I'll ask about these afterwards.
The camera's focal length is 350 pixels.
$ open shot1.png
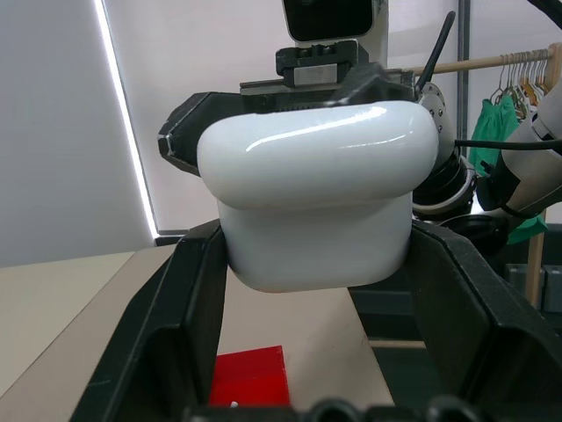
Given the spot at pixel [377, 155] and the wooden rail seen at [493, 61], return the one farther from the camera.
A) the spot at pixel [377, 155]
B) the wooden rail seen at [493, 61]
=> B)
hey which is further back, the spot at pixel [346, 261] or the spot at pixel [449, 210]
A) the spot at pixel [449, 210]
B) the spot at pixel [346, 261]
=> A)
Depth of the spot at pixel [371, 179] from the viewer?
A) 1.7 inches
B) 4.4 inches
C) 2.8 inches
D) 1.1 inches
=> C)
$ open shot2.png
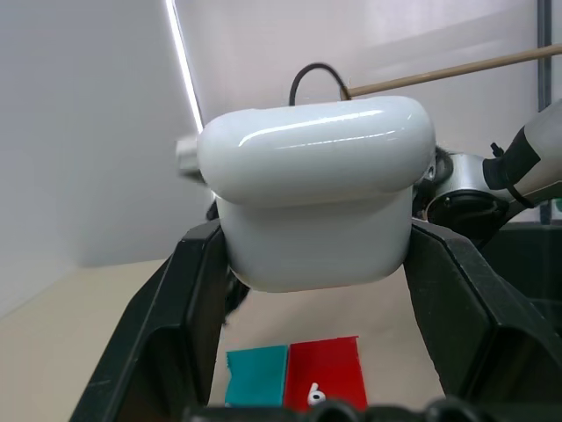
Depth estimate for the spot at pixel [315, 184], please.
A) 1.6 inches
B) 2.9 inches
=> B)
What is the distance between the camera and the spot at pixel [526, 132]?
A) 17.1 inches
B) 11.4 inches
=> B)
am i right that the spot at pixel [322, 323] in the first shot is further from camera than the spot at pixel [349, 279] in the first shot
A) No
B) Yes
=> B)
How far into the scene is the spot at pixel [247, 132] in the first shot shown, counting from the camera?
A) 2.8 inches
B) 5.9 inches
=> A)
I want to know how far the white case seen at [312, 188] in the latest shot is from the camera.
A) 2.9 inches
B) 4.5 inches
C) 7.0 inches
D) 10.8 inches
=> A)
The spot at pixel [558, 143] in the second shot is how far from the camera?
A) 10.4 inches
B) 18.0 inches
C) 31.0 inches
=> A)
